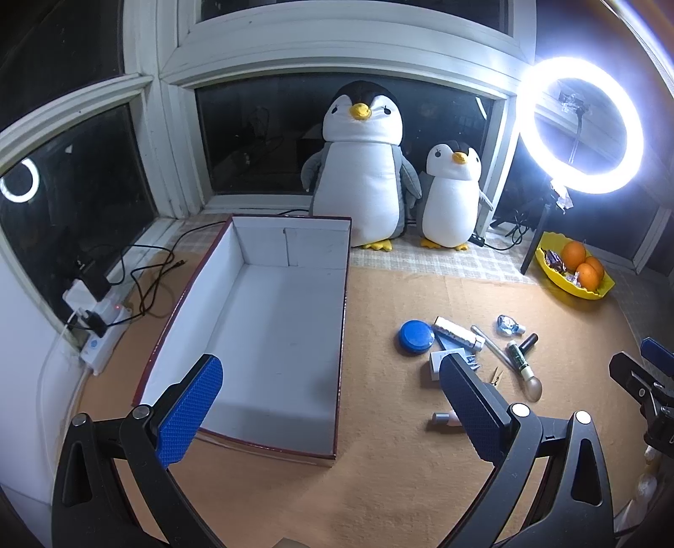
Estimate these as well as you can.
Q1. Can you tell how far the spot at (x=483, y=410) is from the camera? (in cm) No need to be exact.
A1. approximately 7 cm

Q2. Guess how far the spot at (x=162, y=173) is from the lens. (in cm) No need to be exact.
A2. approximately 47 cm

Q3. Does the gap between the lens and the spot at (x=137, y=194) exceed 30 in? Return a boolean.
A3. false

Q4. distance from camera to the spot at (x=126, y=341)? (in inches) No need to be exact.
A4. approximately 12 in

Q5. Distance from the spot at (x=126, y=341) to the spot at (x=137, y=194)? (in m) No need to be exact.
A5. approximately 0.33 m

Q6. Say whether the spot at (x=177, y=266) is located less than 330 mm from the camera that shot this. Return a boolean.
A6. false

